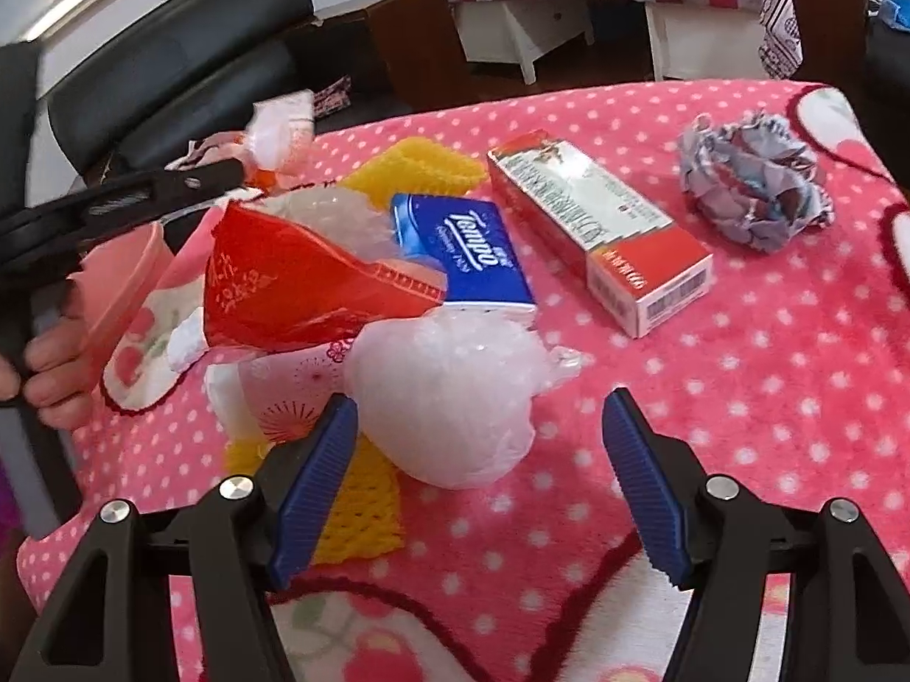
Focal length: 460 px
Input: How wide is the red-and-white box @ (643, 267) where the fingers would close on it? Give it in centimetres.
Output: 4.7 centimetres
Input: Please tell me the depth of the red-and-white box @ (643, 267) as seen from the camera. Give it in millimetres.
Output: 169 millimetres
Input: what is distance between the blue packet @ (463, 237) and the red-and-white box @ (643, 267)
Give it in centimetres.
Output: 7.8 centimetres
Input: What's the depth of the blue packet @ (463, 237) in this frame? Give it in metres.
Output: 0.198 metres
